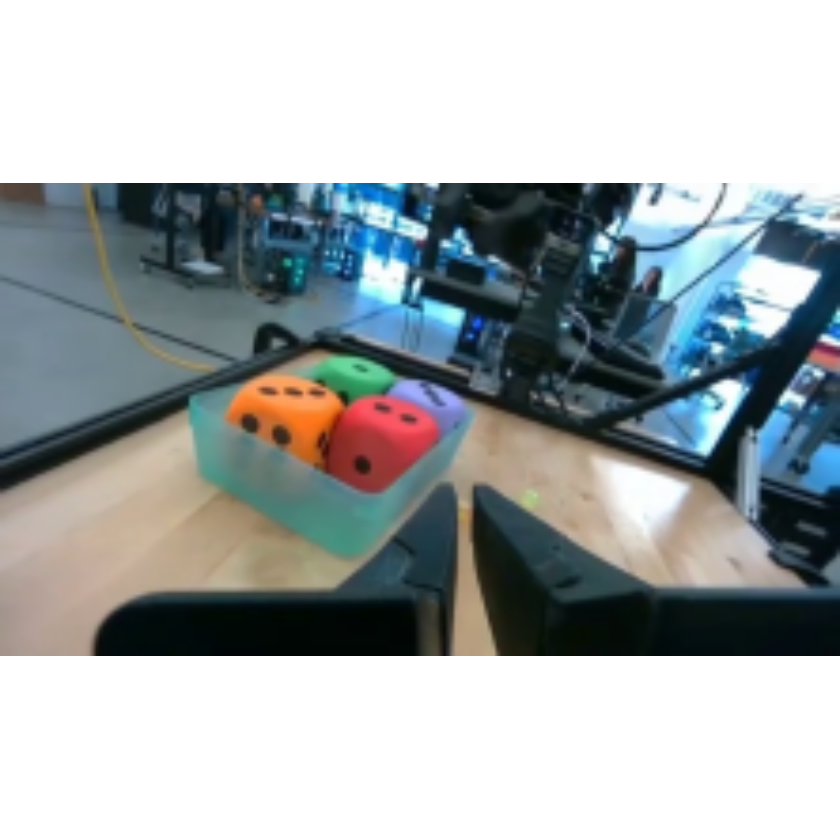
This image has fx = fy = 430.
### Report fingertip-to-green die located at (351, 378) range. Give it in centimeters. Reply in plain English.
The fingertips are 35.4 cm from the green die located at (351, 378).

